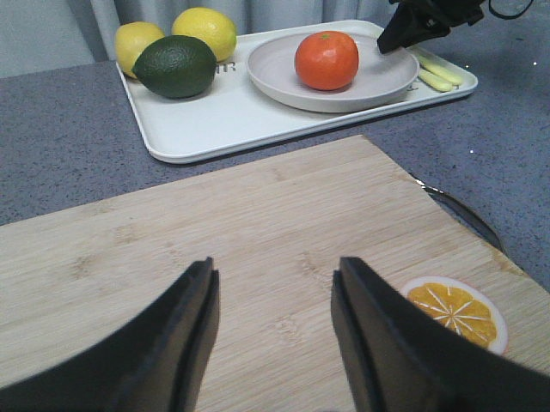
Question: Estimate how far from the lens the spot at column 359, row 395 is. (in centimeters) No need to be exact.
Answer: It's roughly 10 centimeters from the lens.

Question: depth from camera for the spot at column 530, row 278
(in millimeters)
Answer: The depth is 259 millimeters.

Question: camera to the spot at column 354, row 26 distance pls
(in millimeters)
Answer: I'd estimate 645 millimeters.

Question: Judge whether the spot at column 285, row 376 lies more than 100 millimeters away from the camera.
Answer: Yes

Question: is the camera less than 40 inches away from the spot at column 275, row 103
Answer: Yes

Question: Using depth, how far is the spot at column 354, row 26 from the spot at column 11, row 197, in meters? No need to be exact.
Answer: Close to 0.52 meters.

